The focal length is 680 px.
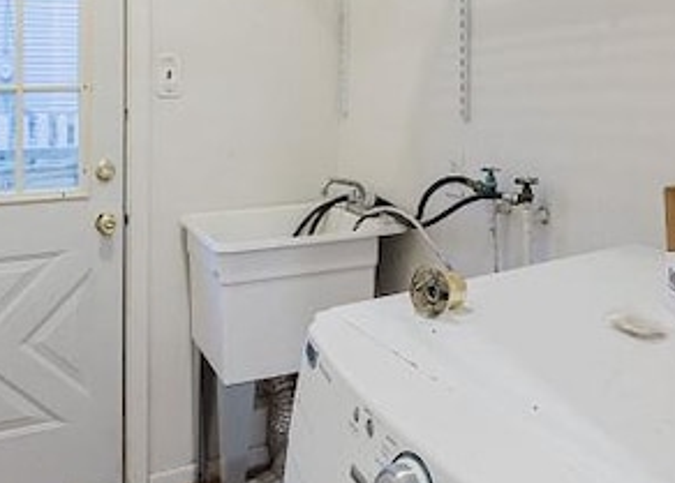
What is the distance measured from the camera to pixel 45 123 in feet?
6.27

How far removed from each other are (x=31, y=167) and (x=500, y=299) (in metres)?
1.49

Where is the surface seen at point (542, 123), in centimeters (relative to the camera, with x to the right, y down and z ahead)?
(46, -27, 159)

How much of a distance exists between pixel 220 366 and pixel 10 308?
2.17 ft

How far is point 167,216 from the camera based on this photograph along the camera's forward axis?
6.95 ft

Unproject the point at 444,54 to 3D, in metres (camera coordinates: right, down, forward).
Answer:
(0.29, -0.52, 1.86)

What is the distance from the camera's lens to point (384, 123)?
2.14 metres

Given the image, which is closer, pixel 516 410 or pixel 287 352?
pixel 516 410

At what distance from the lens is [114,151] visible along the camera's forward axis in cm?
201

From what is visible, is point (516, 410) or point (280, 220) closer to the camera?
point (516, 410)

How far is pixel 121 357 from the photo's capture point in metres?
2.14

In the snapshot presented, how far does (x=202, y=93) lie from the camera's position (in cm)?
211

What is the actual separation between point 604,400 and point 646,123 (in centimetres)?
83

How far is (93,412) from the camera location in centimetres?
213

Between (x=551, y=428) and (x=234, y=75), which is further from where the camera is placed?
(x=234, y=75)

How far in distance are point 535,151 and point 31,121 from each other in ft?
4.52

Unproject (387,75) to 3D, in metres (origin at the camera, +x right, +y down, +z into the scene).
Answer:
(0.15, -0.52, 2.11)

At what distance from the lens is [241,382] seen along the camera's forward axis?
6.20 feet

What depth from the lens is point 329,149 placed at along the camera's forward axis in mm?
2381

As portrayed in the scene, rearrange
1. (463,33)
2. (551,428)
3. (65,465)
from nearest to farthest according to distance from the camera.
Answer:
(551,428)
(463,33)
(65,465)

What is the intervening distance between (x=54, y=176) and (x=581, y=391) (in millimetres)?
1678

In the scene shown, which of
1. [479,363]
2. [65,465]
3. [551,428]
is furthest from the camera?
[65,465]

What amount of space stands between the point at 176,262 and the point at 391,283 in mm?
676
